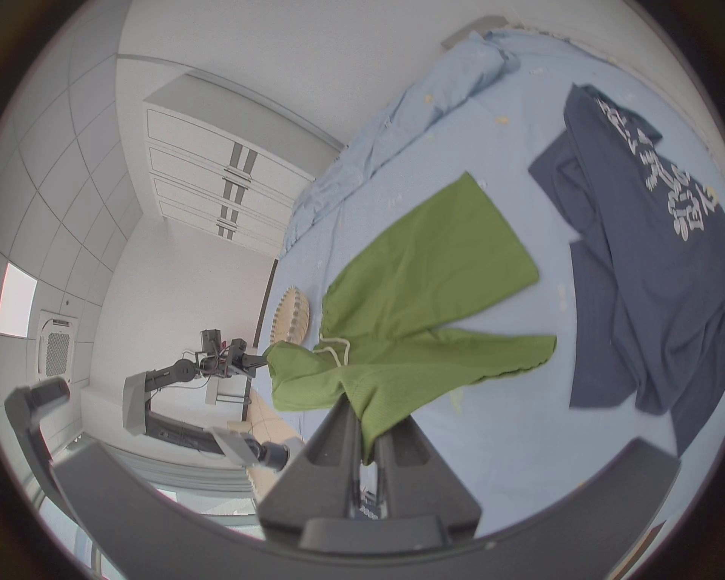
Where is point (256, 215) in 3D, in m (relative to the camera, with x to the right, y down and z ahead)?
(-1.058, -0.762, 1.760)

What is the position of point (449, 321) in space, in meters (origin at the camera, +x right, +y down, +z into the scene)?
(0.133, 0.046, 0.283)

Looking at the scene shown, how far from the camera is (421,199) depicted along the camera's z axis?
16.55 inches

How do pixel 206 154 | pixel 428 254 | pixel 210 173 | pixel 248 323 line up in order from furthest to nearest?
pixel 248 323, pixel 210 173, pixel 206 154, pixel 428 254

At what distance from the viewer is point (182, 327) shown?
7.646 ft

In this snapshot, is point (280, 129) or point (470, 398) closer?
point (470, 398)

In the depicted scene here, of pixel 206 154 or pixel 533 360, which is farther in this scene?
pixel 206 154

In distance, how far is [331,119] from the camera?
50.81 inches

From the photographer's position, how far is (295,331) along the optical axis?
23.70 inches

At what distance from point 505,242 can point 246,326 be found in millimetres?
3415

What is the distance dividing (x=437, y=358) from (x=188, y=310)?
3408 millimetres

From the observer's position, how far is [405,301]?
0.35m

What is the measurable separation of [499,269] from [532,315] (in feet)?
0.26

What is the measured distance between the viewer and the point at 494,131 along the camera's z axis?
0.29 m

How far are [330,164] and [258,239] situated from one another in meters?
1.31

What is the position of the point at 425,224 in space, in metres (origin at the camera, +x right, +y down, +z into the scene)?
(0.128, -0.133, 0.371)

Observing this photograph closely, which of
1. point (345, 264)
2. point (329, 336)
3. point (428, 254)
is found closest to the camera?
point (428, 254)

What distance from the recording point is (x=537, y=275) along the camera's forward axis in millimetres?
197

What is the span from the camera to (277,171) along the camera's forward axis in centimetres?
126.5

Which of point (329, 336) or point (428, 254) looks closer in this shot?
point (428, 254)

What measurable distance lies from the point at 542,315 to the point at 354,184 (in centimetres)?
74.5

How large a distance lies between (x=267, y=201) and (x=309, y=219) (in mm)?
893

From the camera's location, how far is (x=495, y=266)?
0.811 feet
